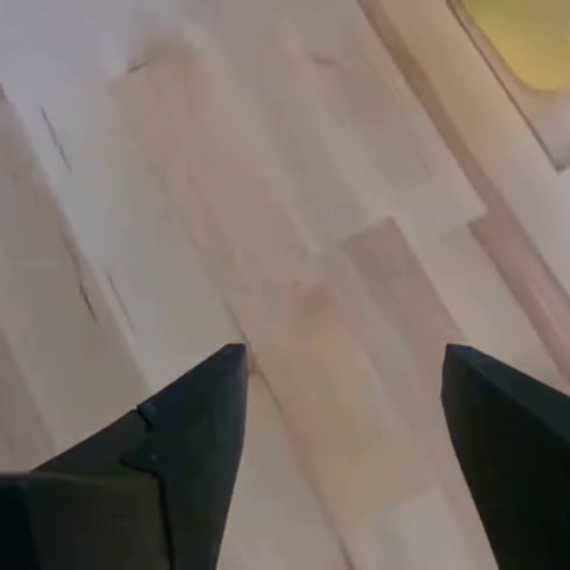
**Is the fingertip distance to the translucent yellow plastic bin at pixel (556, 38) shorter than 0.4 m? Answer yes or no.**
yes

